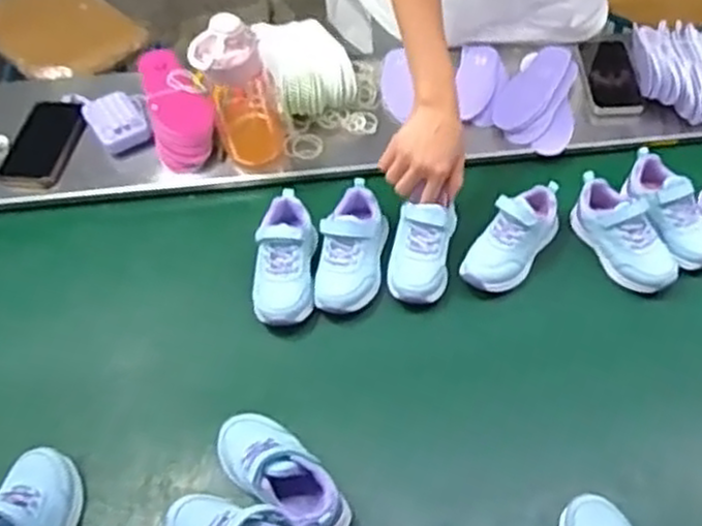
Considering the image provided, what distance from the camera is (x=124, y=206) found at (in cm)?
108.8

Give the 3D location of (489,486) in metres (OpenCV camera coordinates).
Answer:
(0.150, 0.242, 0.803)

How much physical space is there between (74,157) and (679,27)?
87.2cm

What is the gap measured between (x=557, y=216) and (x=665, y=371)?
0.24m

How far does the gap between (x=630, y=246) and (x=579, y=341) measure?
132mm

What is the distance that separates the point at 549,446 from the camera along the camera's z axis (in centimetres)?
82.8

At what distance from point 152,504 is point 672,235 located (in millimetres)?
669

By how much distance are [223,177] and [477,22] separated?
0.42 m

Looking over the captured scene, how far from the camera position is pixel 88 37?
157.0 cm

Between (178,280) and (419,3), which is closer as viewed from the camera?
(419,3)

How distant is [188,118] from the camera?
1.07m

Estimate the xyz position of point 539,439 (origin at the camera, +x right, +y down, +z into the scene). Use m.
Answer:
(0.214, 0.201, 0.837)

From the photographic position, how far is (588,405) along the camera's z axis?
0.85 m

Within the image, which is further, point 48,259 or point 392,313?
point 48,259

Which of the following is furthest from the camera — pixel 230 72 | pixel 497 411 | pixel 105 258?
pixel 105 258

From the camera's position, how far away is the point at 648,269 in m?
0.87

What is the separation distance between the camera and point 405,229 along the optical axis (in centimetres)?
94.0

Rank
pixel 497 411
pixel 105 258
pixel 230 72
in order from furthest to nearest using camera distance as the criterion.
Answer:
pixel 105 258, pixel 230 72, pixel 497 411

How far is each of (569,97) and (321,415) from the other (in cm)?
57.4

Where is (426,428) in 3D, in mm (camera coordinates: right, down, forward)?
(86, 187, 850)

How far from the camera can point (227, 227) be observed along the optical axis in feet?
3.29

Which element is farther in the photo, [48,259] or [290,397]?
[48,259]

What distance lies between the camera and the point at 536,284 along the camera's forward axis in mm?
944
